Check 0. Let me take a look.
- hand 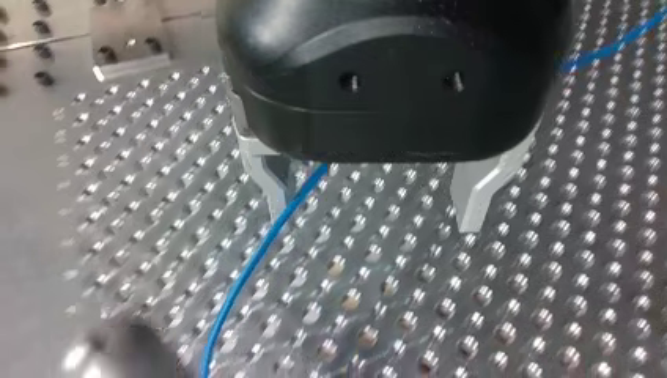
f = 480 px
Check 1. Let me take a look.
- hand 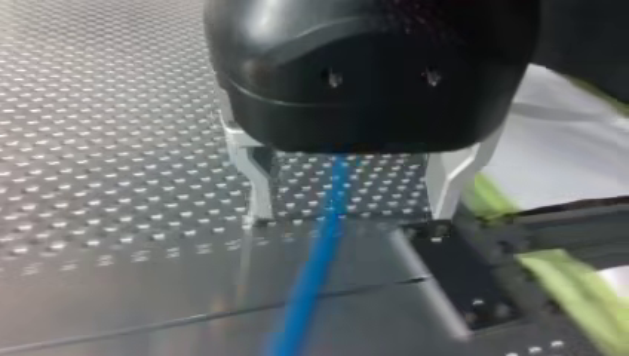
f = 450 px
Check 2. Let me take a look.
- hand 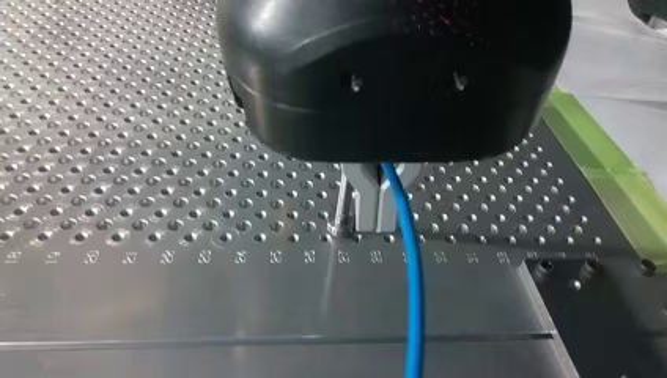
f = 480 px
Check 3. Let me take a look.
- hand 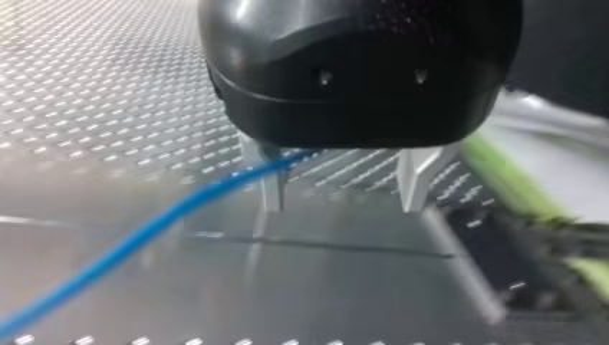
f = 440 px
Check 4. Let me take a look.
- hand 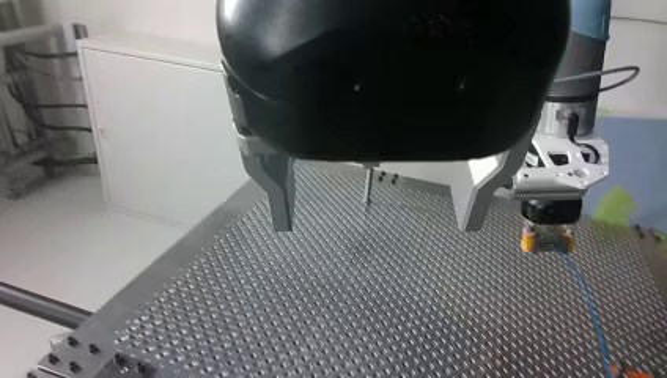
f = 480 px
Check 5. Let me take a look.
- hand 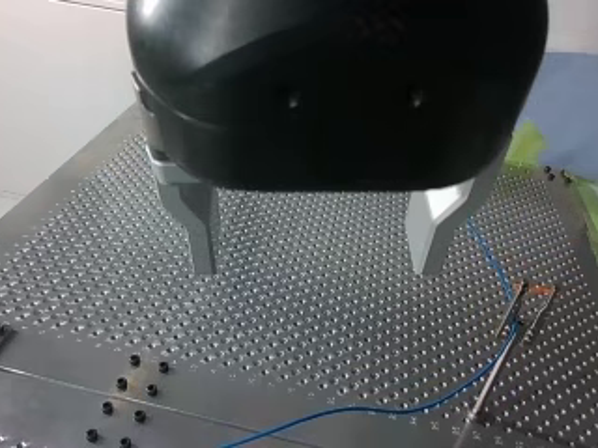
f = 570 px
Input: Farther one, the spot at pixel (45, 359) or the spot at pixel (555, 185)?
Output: The more distant is the spot at pixel (555, 185).
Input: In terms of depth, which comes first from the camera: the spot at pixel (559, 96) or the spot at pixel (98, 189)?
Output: The spot at pixel (98, 189), by the look of it.
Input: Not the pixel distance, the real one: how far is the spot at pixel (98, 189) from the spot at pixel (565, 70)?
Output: Approximately 1.116 m.
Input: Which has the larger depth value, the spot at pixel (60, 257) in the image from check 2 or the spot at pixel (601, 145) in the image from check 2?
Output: It would be the spot at pixel (601, 145) in the image from check 2.
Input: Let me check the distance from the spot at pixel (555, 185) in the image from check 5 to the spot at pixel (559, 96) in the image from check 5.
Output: ~0.393 m
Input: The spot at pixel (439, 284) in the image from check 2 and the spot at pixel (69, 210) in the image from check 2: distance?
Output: It comes to 0.223 m.
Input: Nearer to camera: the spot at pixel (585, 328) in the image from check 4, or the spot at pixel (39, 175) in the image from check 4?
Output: The spot at pixel (585, 328) in the image from check 4 is closer to the camera.
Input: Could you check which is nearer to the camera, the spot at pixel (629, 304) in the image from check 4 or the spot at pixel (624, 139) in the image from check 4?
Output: That's the spot at pixel (629, 304) in the image from check 4.
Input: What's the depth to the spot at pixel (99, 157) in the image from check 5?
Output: Close to 0.884 m.
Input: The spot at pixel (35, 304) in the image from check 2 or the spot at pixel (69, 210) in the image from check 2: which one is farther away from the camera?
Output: That's the spot at pixel (69, 210) in the image from check 2.
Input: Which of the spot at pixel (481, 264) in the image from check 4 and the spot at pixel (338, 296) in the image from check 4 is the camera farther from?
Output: It would be the spot at pixel (481, 264) in the image from check 4.
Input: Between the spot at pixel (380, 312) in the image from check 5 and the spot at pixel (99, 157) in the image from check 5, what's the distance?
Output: 0.506 m or so.
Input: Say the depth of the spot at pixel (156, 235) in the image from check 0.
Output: 0.248 m, roughly.
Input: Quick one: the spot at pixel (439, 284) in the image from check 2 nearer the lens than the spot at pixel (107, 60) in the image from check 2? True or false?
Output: True.
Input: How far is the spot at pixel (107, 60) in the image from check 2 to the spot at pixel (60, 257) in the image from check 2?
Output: Straight line: 0.229 m.
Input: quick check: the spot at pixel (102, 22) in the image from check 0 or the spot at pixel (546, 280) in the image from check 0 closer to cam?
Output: The spot at pixel (546, 280) in the image from check 0, I think.
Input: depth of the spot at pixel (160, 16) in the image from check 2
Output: The depth is 0.499 m.
